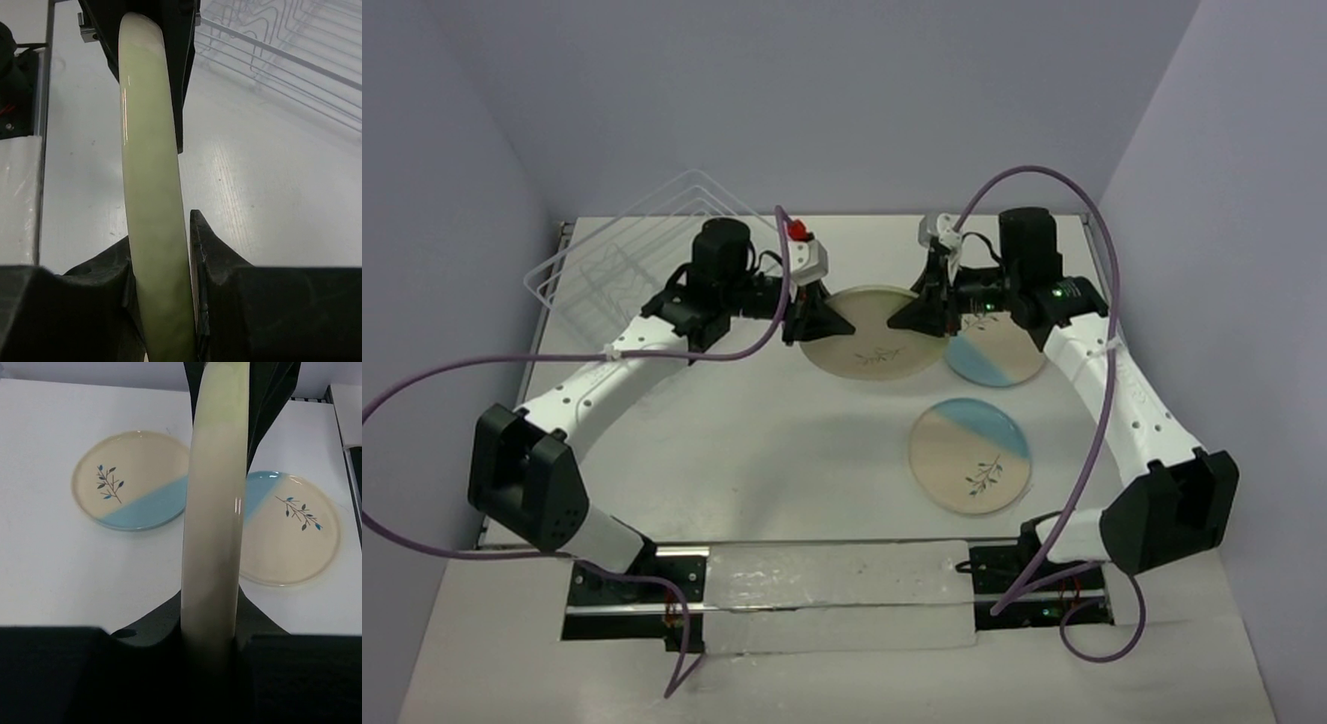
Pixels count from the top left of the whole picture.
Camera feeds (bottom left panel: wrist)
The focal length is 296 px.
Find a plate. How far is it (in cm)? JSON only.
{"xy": [214, 513], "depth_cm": 7.6}
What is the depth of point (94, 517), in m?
0.452
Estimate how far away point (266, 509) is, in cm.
48.1
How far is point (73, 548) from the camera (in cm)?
43.1
